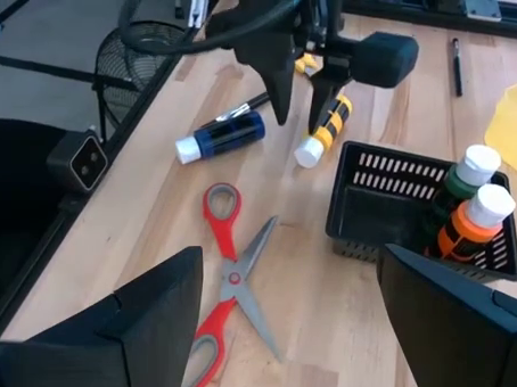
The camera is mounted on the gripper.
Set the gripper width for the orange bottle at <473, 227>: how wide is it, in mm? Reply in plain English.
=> The width across the orange bottle at <473, 227> works out to 32 millimeters.
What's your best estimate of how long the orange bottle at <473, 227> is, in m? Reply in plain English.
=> The overall length of the orange bottle at <473, 227> works out to 0.076 meters.
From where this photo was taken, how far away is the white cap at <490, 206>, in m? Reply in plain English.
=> In this image, the depth of the white cap at <490, 206> is roughly 0.263 meters.
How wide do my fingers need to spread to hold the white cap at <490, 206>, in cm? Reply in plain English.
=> To fit around the white cap at <490, 206>, the fingers should spread 3.3 centimeters.
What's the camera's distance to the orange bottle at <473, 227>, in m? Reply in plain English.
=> The distance between the lens and the orange bottle at <473, 227> is 0.279 meters.
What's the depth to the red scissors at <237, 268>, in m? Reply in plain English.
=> From where the picture was taken, the red scissors at <237, 268> is about 0.336 meters away.
